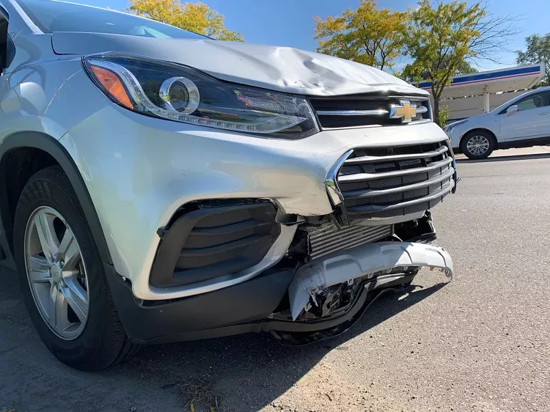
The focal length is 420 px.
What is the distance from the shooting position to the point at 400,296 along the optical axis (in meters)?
2.71

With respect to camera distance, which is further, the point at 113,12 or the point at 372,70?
the point at 113,12

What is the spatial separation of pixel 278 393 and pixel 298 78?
4.50ft

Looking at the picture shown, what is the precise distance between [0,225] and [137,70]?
1399mm

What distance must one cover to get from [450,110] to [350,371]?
121 ft

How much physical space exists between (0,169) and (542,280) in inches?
132

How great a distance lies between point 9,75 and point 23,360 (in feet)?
4.74

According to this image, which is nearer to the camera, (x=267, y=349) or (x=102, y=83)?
(x=102, y=83)

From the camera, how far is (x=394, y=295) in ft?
8.95

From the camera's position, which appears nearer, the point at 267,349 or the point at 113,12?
the point at 267,349

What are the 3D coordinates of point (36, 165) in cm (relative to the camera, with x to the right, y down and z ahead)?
(-119, -20, 207)

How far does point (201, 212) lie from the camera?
1466mm

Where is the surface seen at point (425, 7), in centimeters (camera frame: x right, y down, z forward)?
(692, -914, 1914)

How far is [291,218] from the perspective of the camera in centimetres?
162

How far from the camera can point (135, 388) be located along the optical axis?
187 cm

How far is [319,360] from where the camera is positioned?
205cm

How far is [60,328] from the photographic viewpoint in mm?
2078

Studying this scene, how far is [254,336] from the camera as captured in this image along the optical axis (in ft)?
7.57

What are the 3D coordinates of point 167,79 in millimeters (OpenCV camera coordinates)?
(-396, -464, 1529)

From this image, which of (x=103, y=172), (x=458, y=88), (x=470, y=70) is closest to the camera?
(x=103, y=172)

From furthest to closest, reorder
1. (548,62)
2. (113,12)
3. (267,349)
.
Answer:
(548,62)
(113,12)
(267,349)

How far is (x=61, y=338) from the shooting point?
2043 millimetres

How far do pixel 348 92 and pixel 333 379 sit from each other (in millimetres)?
1299
